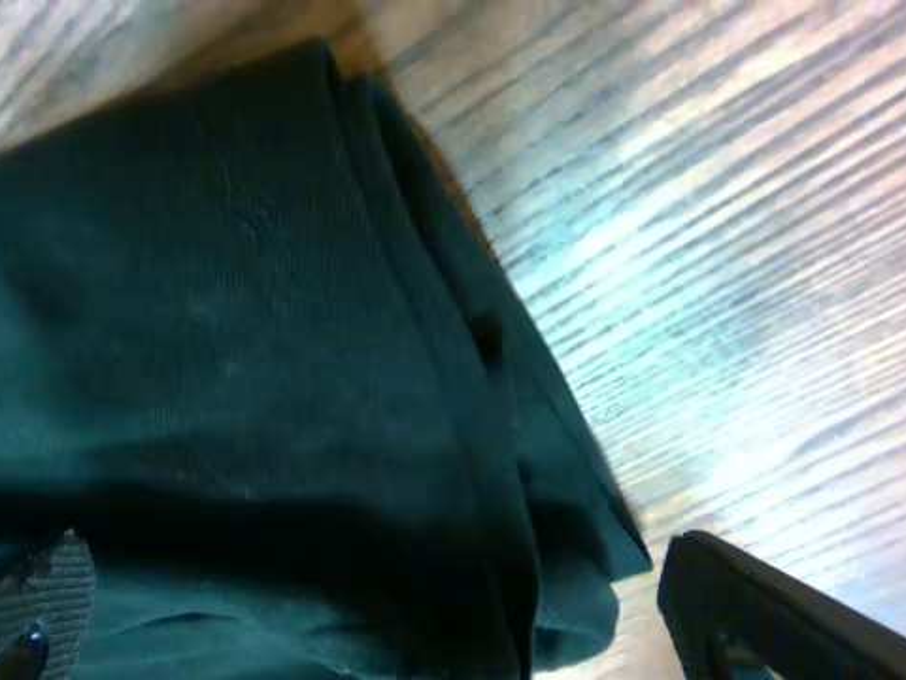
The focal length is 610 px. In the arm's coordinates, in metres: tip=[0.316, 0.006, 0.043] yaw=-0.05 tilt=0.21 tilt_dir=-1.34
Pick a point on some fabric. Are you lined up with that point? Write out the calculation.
Fabric: at (168, 340)
Spot straight below the gripper: (365, 393)
Offset right in the image ≈ -0.039 m
Offset up in the image ≈ 0.012 m
Image right, in the arm's axes = (cos(yaw), sin(yaw)) = (cos(-0.05), sin(-0.05)) = (0.999, -0.050)
Image up, in the arm's axes = (-sin(yaw), cos(yaw)) = (0.050, 0.999)
Move = offset right * image right + offset up * image up = -0.039 * (0.999, -0.050) + 0.012 * (0.050, 0.999) = (-0.038, 0.014) m
Target = tip + move = (0.316, 0.006) + (-0.038, 0.014) = (0.278, 0.020) m
Length of the move = sqrt((-0.038)^2 + 0.014^2) = 0.040 m
Lined up (within 0.02 m)? 0.040 >= 0.02, so no
